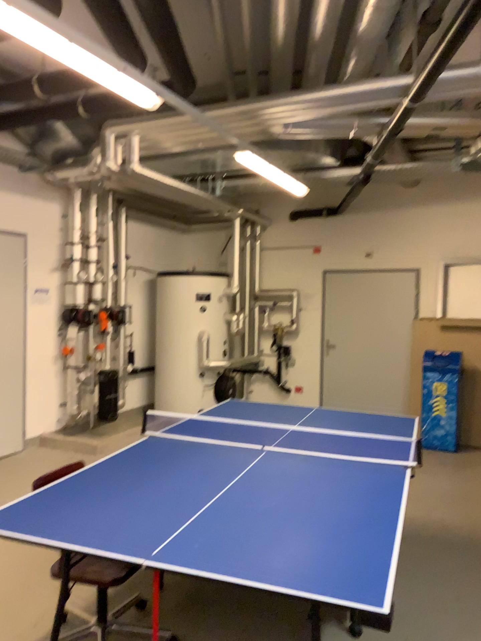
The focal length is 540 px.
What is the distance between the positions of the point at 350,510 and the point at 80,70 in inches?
93.3

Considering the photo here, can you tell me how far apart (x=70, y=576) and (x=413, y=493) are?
9.80 ft

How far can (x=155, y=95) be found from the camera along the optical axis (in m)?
3.20

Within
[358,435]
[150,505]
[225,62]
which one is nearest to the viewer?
[150,505]

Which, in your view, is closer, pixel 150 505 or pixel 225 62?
pixel 150 505

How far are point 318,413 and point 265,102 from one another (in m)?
2.31

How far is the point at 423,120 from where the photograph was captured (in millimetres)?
4176

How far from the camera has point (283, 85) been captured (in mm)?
3963

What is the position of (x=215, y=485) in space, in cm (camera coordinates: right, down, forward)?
(-11, 78, 243)

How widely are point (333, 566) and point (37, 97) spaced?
12.1ft

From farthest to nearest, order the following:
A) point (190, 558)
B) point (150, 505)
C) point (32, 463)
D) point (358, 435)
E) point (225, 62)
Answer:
point (32, 463), point (225, 62), point (358, 435), point (150, 505), point (190, 558)

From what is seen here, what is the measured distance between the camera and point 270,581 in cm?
158

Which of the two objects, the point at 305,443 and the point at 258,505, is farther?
the point at 305,443

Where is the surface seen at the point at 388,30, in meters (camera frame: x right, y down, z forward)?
(0.95, -1.81, 3.43)

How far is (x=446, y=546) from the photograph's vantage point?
3521 millimetres

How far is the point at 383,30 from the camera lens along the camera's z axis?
3.43 meters

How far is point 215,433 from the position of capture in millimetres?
3084

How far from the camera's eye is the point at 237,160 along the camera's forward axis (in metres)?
4.45

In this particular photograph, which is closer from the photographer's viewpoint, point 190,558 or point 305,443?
point 190,558

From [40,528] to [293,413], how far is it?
1561 mm

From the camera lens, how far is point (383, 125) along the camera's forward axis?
414cm

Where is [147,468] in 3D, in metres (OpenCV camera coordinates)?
(-0.45, 0.76, 2.65)

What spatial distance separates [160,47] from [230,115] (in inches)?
36.3
